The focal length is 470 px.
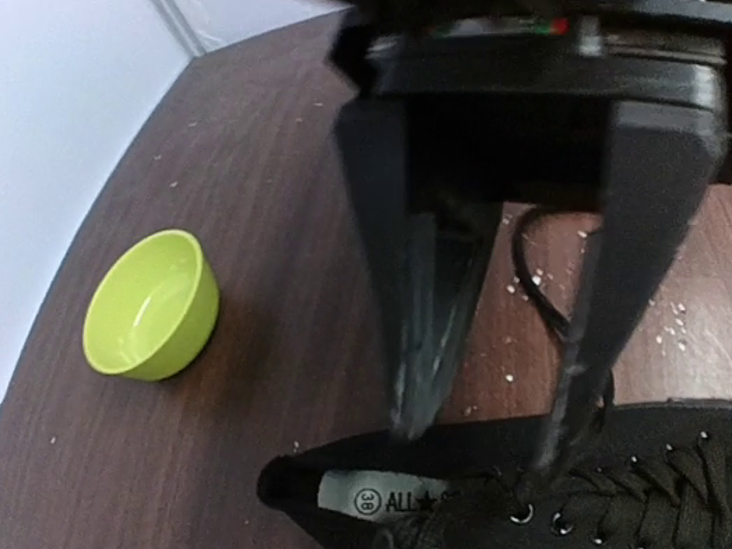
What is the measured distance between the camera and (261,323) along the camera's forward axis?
1.031 feet

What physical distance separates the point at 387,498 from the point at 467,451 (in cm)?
4.3

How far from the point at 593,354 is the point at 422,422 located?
0.171 feet

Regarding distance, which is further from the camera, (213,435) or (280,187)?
(280,187)

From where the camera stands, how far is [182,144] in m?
0.518

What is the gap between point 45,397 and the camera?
1.197 feet

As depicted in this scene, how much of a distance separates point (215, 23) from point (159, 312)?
0.614m

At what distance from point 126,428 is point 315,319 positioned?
0.169 m

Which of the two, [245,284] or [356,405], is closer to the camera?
[356,405]

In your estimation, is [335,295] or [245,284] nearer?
[335,295]

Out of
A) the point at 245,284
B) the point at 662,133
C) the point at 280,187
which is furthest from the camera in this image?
the point at 280,187

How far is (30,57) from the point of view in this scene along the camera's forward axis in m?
0.458

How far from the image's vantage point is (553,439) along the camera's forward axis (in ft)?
0.282

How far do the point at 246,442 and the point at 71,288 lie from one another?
12.37 inches

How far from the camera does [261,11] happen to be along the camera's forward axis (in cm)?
68.6

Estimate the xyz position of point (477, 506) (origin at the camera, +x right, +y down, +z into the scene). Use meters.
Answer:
(0.039, 0.083, 0.151)

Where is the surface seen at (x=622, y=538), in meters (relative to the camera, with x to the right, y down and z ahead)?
(0.090, 0.093, 0.130)

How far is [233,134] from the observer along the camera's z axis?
0.481 metres

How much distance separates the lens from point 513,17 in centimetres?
8.6

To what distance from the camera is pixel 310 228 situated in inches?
13.75

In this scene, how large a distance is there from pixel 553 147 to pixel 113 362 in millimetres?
309

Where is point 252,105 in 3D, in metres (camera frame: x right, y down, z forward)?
(-0.132, -0.193, 0.507)

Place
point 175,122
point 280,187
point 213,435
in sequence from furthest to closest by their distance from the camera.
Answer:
point 175,122, point 280,187, point 213,435
